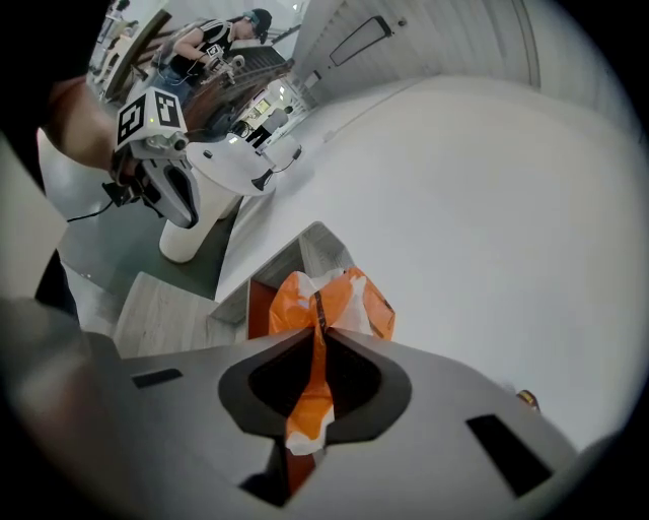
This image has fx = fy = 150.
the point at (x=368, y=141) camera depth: 660 mm
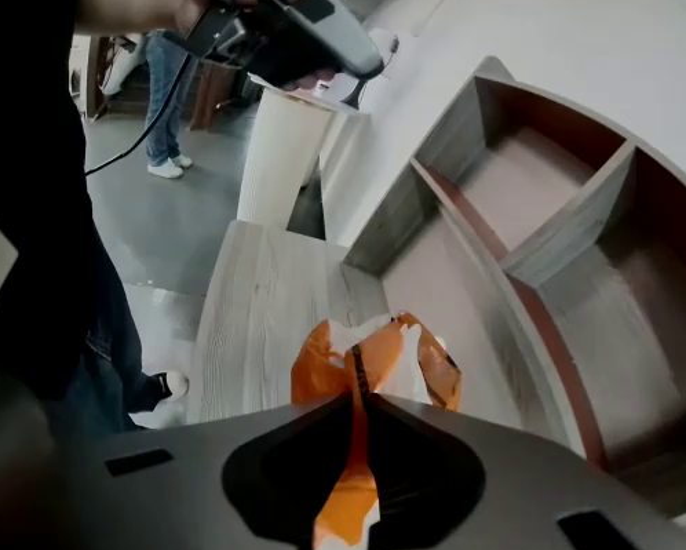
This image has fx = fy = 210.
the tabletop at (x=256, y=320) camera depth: 400 mm
